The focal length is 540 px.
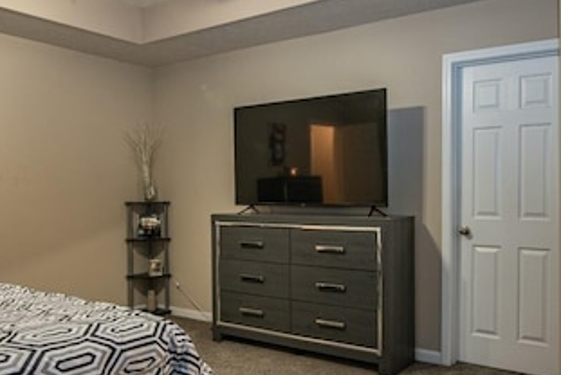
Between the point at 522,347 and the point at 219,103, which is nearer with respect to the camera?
the point at 522,347

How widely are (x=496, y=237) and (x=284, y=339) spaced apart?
1641mm

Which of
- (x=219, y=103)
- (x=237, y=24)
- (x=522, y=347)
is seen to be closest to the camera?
(x=522, y=347)

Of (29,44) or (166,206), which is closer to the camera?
(29,44)

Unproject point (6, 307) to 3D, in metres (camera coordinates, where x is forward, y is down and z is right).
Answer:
(2.21, 0.48, -1.09)

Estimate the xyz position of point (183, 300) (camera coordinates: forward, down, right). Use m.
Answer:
(5.10, 1.07, -0.90)

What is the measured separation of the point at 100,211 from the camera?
4865 millimetres

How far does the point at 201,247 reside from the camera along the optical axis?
16.3 feet

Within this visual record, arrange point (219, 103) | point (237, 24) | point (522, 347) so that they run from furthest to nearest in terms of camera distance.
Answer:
point (219, 103) → point (237, 24) → point (522, 347)

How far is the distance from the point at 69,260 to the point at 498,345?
3458 mm

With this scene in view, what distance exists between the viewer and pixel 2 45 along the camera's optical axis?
4.28 meters

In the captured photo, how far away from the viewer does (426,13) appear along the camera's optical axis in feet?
11.9

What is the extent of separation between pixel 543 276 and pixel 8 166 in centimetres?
396

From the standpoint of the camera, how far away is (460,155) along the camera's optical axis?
356 centimetres

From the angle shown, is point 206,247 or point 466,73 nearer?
point 466,73

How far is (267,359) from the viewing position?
3.69 metres

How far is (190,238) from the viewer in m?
5.05

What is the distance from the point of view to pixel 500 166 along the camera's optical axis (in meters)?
3.42

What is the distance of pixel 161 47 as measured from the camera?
4624 millimetres

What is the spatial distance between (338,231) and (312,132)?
32.5 inches

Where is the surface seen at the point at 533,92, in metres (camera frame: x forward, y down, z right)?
(3.30, -0.60, 1.61)

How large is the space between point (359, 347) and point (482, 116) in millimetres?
1726

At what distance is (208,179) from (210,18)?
1.46m
